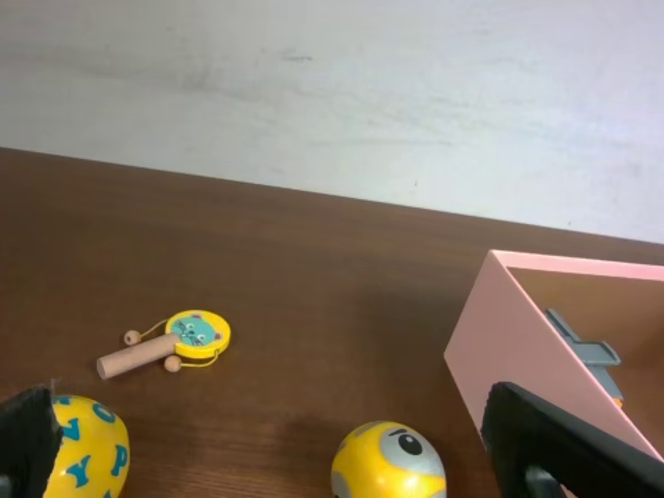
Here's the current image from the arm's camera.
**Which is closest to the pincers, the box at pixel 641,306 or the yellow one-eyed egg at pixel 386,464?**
yellow one-eyed egg

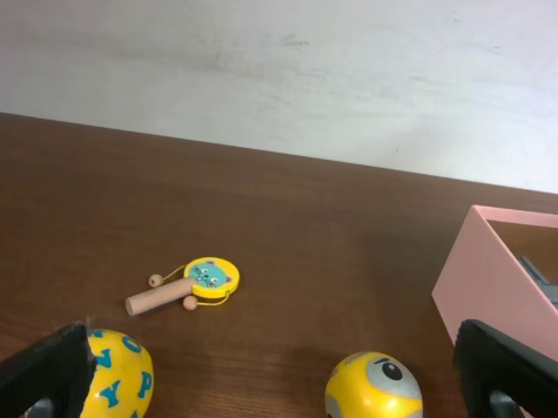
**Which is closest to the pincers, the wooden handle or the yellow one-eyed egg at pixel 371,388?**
yellow one-eyed egg

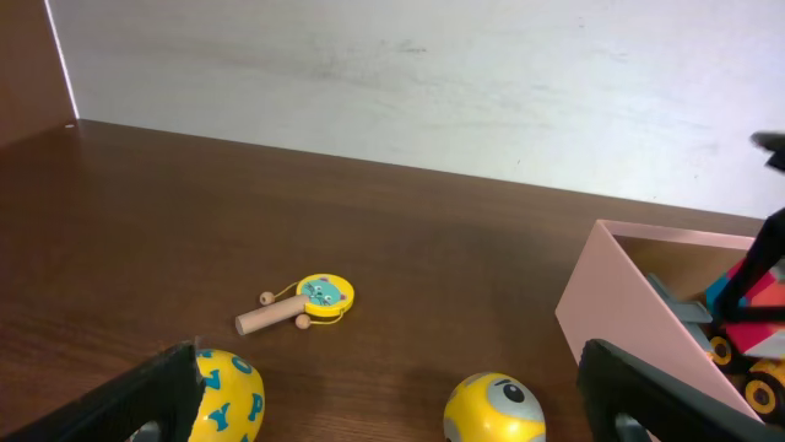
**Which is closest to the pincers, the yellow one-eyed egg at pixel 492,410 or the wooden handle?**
yellow one-eyed egg

